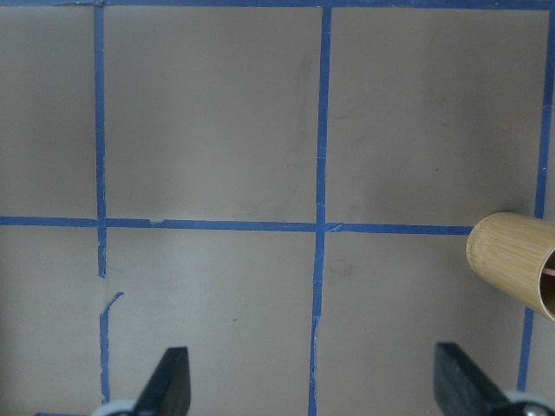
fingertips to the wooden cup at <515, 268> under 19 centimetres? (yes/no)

no

